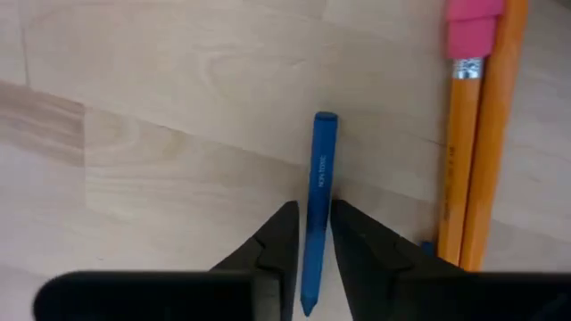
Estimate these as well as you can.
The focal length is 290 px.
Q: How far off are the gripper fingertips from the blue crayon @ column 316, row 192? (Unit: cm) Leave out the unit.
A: 1.5
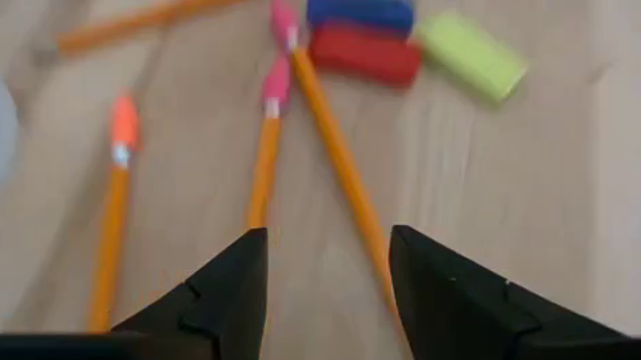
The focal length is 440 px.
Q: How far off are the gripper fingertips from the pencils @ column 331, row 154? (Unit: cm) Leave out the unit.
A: 6.9
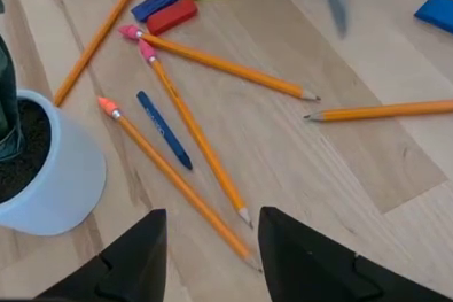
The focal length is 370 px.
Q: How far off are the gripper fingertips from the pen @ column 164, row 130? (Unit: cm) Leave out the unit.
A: 20.3
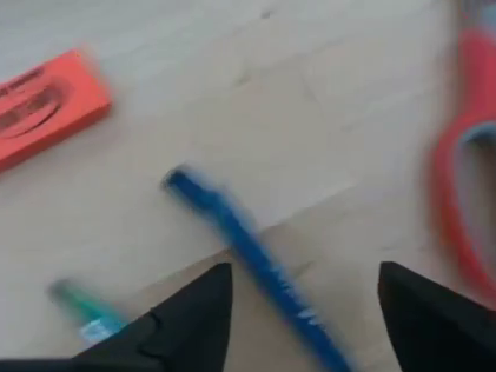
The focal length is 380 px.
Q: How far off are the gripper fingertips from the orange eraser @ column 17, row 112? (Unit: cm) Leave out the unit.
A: 9.3
